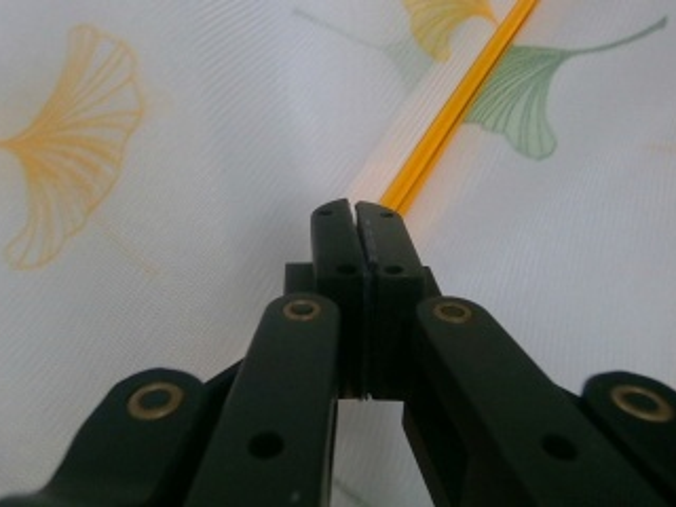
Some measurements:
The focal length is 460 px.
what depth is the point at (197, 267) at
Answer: 111 mm
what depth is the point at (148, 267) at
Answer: 108 mm
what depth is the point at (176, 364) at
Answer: 104 mm
